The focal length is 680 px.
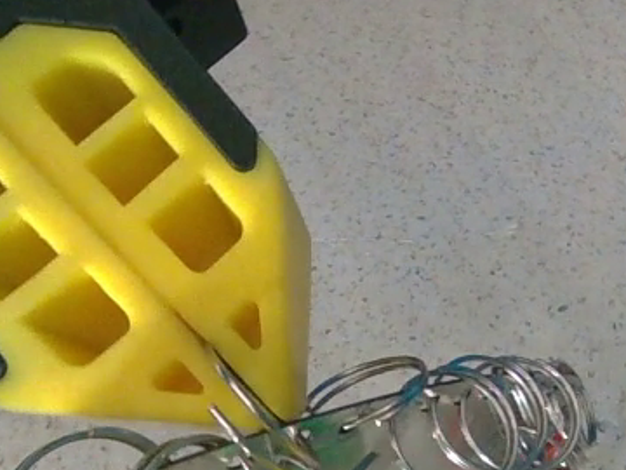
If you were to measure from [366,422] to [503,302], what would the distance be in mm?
247

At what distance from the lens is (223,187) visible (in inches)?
3.77

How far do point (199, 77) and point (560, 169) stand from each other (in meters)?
0.335

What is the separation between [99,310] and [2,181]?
21mm

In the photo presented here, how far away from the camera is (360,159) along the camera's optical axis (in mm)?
423

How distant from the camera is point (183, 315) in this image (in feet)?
0.310

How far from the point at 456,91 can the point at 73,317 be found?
0.387m

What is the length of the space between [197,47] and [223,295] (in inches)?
2.89

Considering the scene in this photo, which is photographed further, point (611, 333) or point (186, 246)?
point (611, 333)

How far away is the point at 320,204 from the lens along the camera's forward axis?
1.333ft

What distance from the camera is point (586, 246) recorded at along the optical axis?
0.354m

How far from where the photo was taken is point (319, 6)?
53.1cm

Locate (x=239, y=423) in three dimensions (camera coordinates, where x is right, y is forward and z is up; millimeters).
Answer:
(-10, 95, -26)

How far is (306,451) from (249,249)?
3.4cm

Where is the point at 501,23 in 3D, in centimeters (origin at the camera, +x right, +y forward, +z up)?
(13.5, 48.2, 15.1)

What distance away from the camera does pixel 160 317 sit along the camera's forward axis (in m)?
0.094

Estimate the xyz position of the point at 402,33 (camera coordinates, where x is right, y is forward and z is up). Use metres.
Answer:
(0.065, 0.493, 0.145)

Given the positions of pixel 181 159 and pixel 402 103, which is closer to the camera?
pixel 181 159

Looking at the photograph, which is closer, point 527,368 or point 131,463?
point 527,368

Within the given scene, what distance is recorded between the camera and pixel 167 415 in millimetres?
94

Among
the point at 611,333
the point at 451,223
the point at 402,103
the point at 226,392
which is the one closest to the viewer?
the point at 226,392

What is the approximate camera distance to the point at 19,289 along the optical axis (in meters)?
0.092

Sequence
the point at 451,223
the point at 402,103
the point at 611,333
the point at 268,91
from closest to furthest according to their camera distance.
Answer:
the point at 611,333
the point at 451,223
the point at 402,103
the point at 268,91
